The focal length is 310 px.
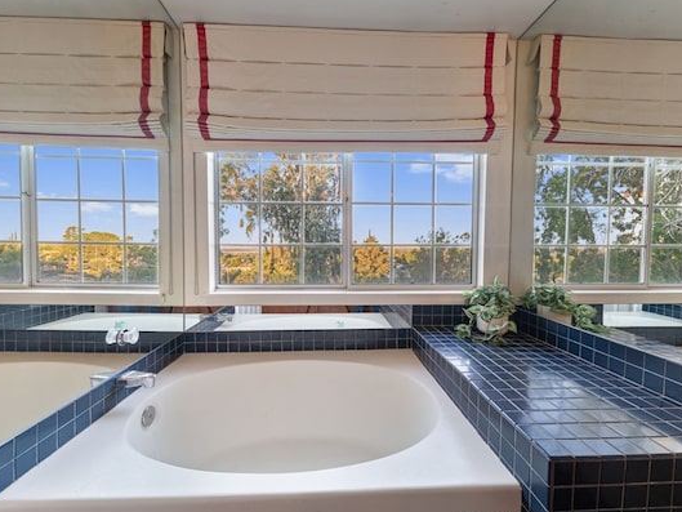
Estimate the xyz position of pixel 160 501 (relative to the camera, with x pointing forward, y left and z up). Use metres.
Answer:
(0.73, 0.43, -0.58)

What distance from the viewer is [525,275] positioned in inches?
66.1

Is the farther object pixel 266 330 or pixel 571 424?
pixel 266 330

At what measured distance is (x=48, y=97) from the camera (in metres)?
1.22

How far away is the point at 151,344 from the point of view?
1409 mm

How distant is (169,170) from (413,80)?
4.24ft

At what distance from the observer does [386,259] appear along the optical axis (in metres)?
1.79

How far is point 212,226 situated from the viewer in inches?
66.7

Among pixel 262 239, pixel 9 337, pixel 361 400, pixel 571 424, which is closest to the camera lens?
pixel 571 424

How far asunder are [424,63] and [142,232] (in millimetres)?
1628

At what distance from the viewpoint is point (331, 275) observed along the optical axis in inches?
70.6

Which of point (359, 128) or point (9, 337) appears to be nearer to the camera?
point (9, 337)

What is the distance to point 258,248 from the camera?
5.80 ft

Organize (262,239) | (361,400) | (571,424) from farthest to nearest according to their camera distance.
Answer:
(262,239)
(361,400)
(571,424)

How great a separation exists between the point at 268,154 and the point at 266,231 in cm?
43

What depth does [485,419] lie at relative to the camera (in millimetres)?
935

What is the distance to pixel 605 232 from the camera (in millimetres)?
1261

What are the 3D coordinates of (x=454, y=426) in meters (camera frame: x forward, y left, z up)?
(1.02, -0.37, -0.55)

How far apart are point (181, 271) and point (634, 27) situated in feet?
7.08

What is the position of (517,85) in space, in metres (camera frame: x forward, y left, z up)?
(1.66, -0.92, 0.89)

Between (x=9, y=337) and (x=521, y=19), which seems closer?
(x=9, y=337)

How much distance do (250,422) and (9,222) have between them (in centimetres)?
125

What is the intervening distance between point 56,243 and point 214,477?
1.18 m
